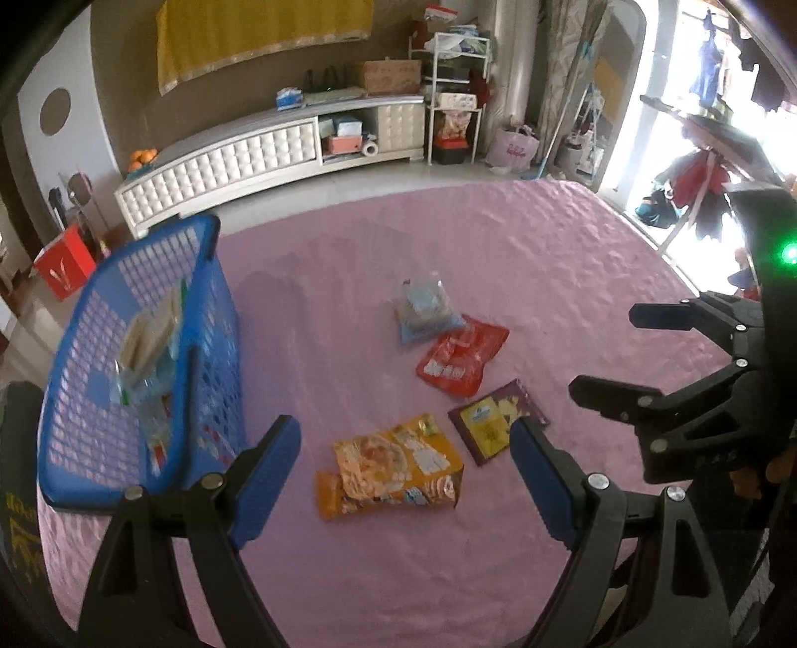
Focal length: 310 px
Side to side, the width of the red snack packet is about 0.052 m.
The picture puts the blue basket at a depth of 0.240 m.
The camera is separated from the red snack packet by 0.279 m.
